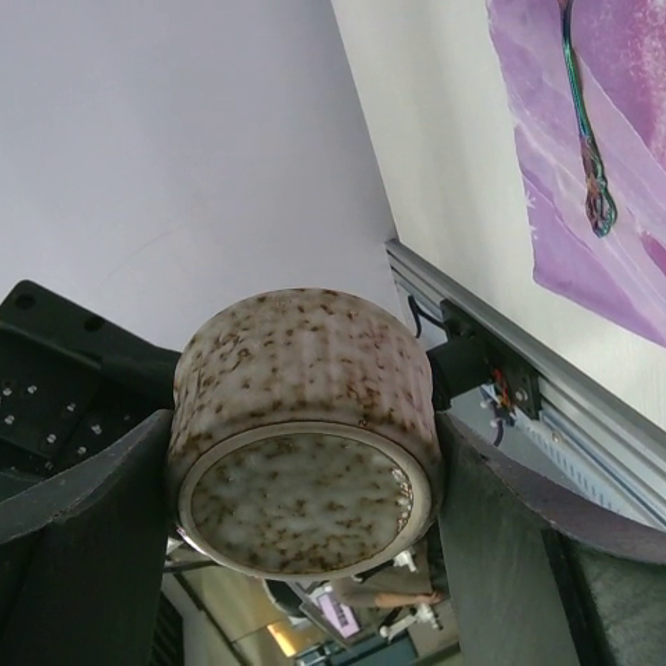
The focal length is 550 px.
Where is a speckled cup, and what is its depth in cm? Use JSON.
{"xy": [304, 461], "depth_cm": 11.7}
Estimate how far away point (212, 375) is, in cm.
12.2
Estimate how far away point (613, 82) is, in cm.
27.8
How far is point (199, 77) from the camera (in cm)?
69.5
